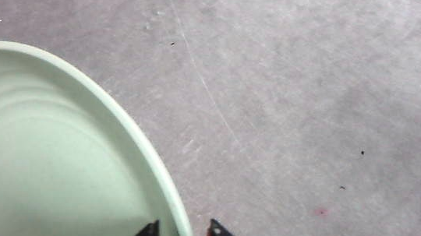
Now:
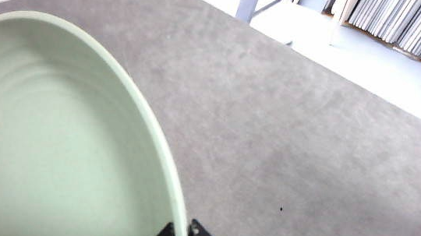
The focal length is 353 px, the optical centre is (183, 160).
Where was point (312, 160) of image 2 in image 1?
[397, 96]
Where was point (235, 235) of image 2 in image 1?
[308, 183]
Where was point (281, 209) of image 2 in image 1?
[362, 152]
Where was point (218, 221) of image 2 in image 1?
[287, 168]
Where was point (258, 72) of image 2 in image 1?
[324, 3]
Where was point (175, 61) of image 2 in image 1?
out of view
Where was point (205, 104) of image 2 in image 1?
[263, 42]
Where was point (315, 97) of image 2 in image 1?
[395, 27]
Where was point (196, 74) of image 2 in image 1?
[251, 10]
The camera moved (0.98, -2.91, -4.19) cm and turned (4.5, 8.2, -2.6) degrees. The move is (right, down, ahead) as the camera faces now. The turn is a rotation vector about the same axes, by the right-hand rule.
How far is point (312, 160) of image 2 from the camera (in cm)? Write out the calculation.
Same point in image 1: (397, 96)
Lens distortion: small
With the camera's turn undone = (397, 96) rotated by (-4.5, -8.2, 2.6) degrees = (333, 136)
Parallax in y = 136 − 160 = -24 px
Pixels from centre = 136 − 160 = -24 px
Depth = (focal length × move down − pixels from centre × move ahead) / parallax = (353 × (-2.91) − (-24) × (-4.19)) / (-24) = (-1027.23 − 100.56) / (-24) = -1127.79 / (-24) = 47.0 cm
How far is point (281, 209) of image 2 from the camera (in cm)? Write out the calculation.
Same point in image 1: (362, 152)
Lens distortion: small
With the camera's turn undone = (362, 152) rotated by (-4.5, -8.2, 2.6) degrees = (302, 186)
Parallax in y = 186 − 209 = -23 px
Pixels from centre = 186 − 160 = 26 px
Depth = (focal length × move down − pixels from centre × move ahead) / parallax = (353 × (-2.91) − 26 × (-4.19)) / (-23) = (-1027.23 − (-108.94)) / (-23) = -918.29 / (-23) = 39.9 cm
